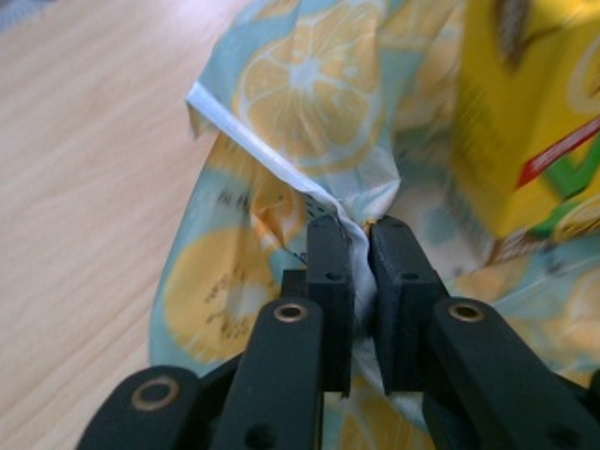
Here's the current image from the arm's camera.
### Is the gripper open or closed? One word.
Closed

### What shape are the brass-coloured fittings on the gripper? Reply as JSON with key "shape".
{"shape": "round"}

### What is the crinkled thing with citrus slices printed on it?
It is a thin, crinkled plastic bag or wrapper.

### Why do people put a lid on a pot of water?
A lid traps heat, so the water boils faster.

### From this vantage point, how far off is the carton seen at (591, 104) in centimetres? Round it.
Approximately 9 centimeters.

